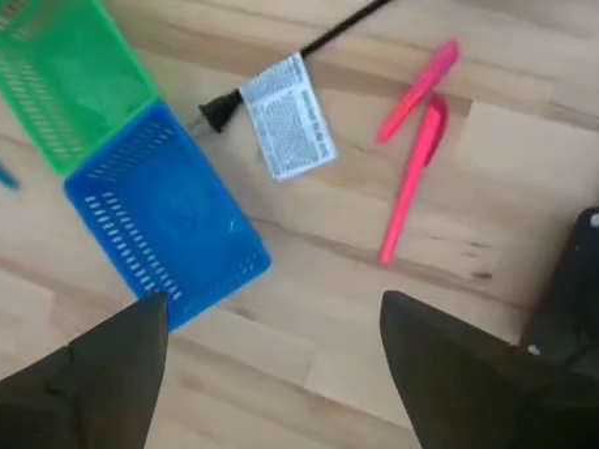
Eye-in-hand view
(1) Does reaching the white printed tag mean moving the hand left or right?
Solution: Right, that's it.
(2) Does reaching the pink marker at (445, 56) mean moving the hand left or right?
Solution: Right, that's it.
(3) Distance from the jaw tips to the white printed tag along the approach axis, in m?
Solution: Around 0.272 m forward.
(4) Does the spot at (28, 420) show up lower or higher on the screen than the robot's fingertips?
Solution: The spot at (28, 420) is lower in the image.
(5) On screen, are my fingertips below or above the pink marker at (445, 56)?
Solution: In the photo, the fingertips are below the pink marker at (445, 56).
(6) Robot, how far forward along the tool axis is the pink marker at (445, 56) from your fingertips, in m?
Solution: 0.251 m.
